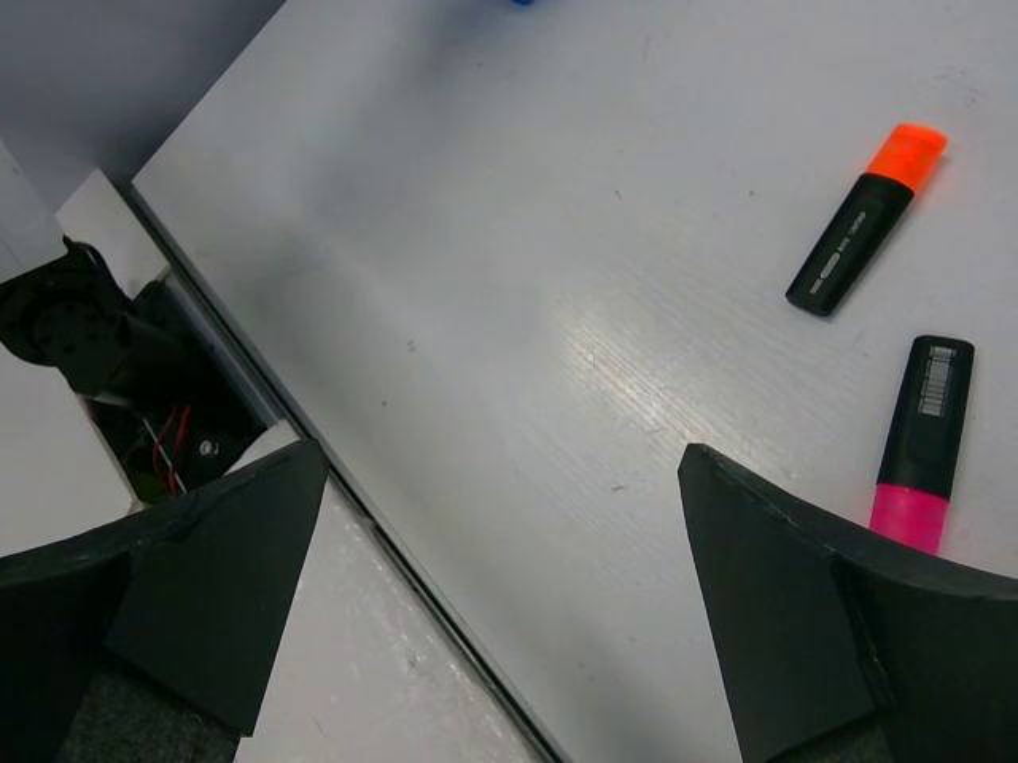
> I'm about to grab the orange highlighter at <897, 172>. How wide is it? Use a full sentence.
Width-wise, the orange highlighter at <897, 172> comes in at 2.6 cm.
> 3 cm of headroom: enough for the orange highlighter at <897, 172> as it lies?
yes
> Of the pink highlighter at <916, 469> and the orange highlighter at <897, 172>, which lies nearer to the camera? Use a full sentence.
The nearer to the camera, of the pink highlighter at <916, 469> and the orange highlighter at <897, 172>, is the pink highlighter.
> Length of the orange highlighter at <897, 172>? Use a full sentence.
The estimated length of the orange highlighter at <897, 172> is 10.8 cm.
